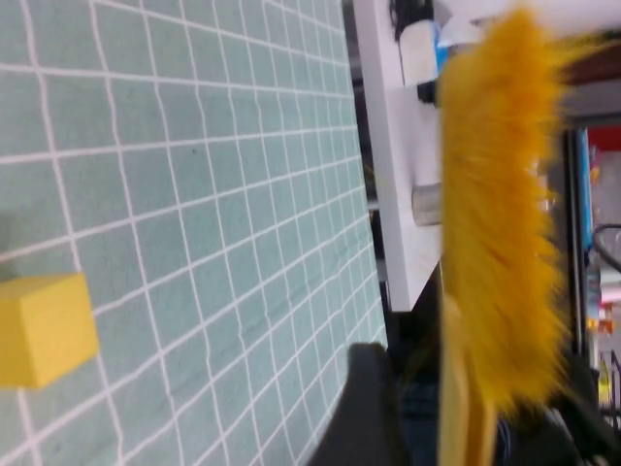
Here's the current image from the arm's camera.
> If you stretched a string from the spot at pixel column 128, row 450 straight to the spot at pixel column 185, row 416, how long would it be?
~7.2 cm.
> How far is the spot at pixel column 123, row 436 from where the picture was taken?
~39.7 cm.
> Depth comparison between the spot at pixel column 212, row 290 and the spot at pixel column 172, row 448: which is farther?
The spot at pixel column 212, row 290.
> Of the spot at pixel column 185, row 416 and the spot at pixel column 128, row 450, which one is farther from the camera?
The spot at pixel column 185, row 416.
